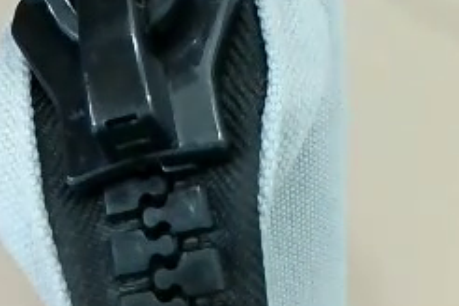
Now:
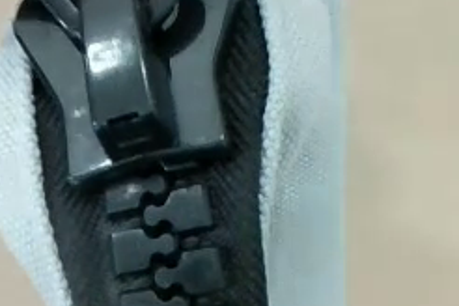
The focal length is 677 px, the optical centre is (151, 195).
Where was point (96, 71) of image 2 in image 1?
moved
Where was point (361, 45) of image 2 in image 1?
out of view
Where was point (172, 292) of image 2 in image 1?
moved
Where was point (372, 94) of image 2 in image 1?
out of view
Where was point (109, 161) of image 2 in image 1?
moved
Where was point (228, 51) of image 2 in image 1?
on the gripper
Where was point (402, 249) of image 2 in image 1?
out of view
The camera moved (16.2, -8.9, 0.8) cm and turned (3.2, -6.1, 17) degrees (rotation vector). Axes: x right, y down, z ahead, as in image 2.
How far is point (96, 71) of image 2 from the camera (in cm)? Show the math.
Same point in image 1: it moved, so can't triangulate
Estimated depth: about 8.4 cm
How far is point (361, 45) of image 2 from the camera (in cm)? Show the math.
Same point in image 1: out of view, so can't triangulate
Estimated depth: about 33.2 cm
